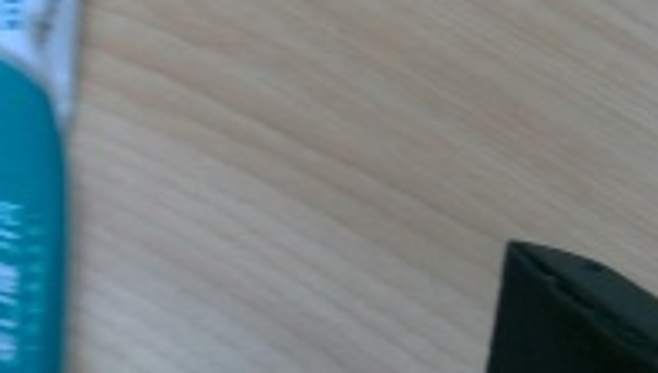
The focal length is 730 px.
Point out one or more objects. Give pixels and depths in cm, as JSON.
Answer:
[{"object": "tube", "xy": [1, 189], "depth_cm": 14.5}]

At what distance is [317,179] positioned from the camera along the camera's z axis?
0.616ft

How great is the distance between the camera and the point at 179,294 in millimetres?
167

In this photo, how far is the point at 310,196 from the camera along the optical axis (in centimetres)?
18.6

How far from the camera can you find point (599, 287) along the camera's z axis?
8.8 centimetres

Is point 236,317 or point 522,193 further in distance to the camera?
point 522,193

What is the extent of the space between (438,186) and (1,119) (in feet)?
0.355

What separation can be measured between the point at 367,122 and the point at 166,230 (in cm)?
6.1

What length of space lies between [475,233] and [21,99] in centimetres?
11.4

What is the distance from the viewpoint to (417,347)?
6.84 inches

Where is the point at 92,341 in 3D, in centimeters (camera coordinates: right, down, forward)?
(-5.3, 3.5, 15.7)

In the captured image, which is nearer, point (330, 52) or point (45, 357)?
point (45, 357)

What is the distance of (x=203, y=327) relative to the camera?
0.539 feet

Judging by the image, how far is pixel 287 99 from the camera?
0.647 ft

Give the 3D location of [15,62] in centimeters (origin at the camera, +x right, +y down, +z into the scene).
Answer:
(-7.3, -2.9, 16.2)

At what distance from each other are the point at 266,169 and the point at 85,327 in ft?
0.198

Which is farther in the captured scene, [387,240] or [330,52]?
[330,52]

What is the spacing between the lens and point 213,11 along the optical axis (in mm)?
206
